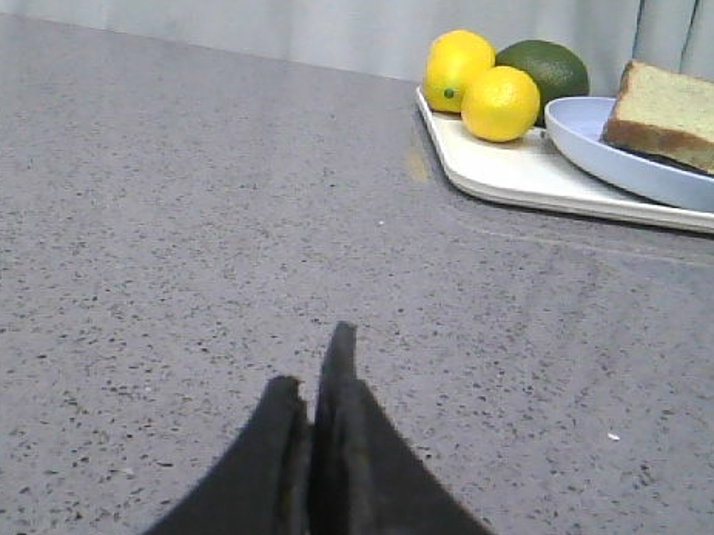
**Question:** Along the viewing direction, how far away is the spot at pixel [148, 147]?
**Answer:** Around 45.9cm.

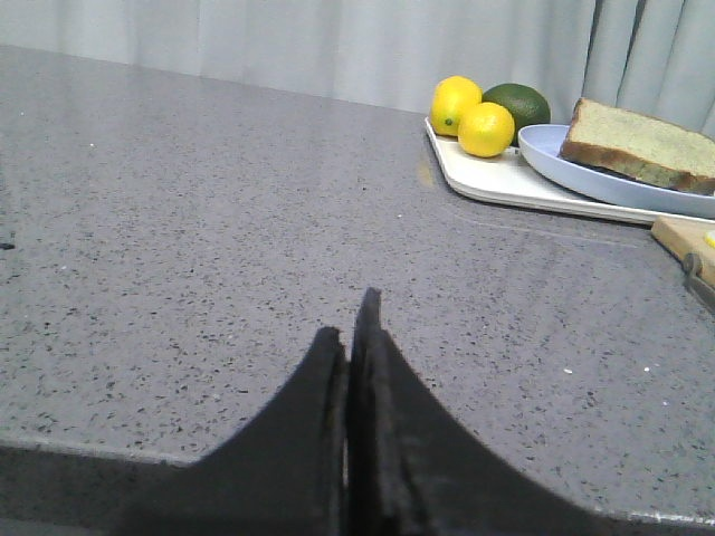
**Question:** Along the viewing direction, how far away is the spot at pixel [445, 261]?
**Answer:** Around 35.2cm.

